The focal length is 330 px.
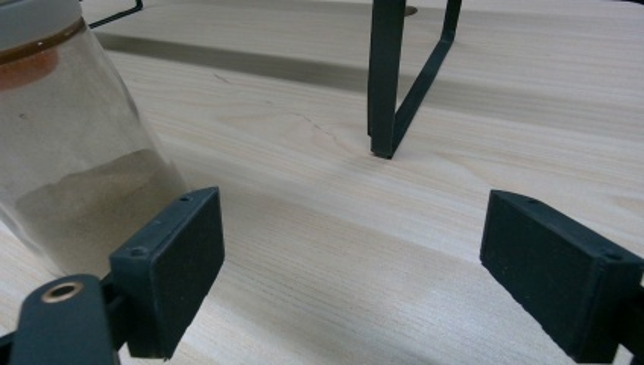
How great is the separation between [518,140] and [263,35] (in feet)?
0.56

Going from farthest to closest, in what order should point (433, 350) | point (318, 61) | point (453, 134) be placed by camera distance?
point (318, 61) → point (453, 134) → point (433, 350)

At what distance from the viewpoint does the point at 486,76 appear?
15.2 cm

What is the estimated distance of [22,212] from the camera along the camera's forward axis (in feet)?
0.22

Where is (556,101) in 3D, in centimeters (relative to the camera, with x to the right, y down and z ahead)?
(9.5, -3.3, 13.2)

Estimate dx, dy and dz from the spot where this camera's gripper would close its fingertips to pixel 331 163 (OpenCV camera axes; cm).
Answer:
(-0.5, -1.3, 0.2)

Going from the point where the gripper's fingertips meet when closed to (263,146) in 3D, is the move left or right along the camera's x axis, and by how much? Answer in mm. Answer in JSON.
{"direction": "left", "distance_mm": 31}

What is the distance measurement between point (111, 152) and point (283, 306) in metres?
0.05

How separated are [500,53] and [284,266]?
15.8 cm

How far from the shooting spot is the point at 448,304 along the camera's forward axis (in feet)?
0.24

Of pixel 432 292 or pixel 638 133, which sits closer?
pixel 432 292

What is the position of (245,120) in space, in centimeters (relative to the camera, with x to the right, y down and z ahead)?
(-3.2, -2.6, 13.9)

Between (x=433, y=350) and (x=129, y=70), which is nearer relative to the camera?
(x=433, y=350)

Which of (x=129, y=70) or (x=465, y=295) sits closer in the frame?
(x=465, y=295)

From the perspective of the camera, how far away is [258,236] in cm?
9.3

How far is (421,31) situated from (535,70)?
0.07 metres

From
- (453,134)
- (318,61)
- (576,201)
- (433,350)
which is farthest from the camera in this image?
(318,61)

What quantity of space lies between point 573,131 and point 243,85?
14.0 centimetres

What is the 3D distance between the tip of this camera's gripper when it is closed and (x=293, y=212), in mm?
22

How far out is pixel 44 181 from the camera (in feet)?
0.21

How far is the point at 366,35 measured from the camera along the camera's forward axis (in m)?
0.20

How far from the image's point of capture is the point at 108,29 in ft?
0.84

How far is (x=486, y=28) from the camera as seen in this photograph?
0.20m

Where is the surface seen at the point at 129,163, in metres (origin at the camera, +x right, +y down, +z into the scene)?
(-0.043, -0.004, 0.073)

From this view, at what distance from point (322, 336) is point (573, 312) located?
48 millimetres

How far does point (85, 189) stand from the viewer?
0.07 meters

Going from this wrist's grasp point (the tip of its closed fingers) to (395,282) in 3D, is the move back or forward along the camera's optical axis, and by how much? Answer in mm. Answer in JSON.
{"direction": "back", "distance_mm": 33}
